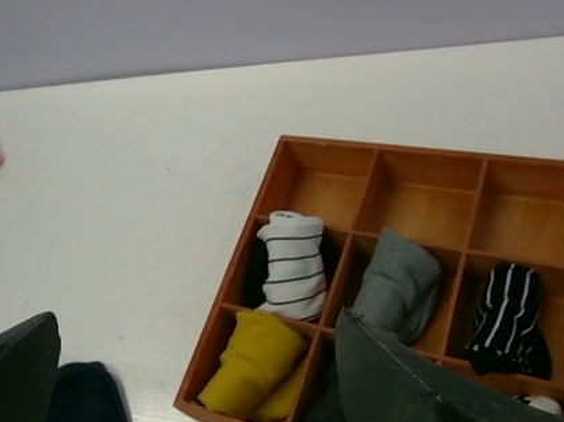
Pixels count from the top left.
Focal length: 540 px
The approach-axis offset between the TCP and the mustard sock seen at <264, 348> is 0.125 metres.
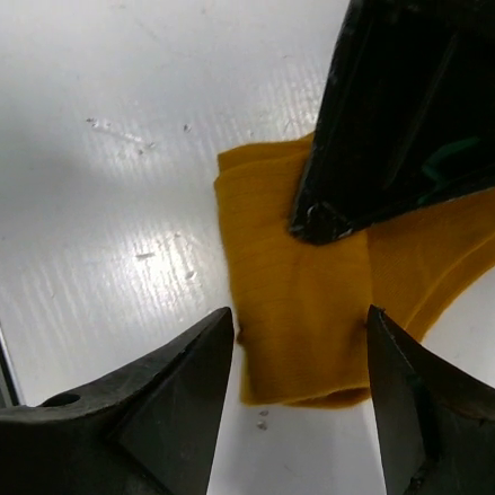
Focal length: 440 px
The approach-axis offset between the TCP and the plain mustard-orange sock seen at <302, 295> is 0.007 metres.
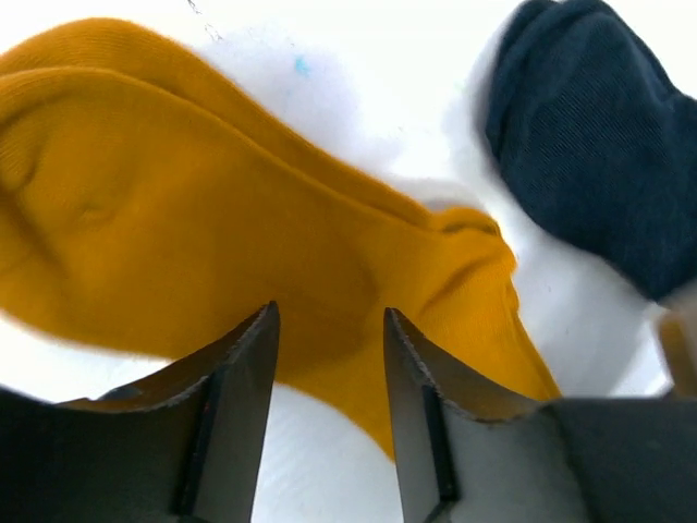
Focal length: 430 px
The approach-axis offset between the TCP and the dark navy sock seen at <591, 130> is 0.070 metres.
